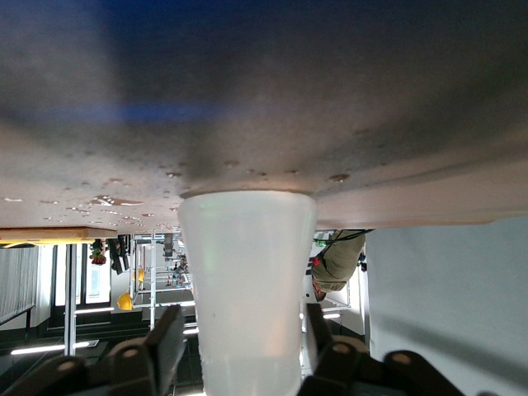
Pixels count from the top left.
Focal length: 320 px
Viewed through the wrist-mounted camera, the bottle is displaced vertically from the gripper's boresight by 2.6 cm up.
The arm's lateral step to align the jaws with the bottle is 0.3 cm right.
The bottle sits 13.3 cm from the camera.
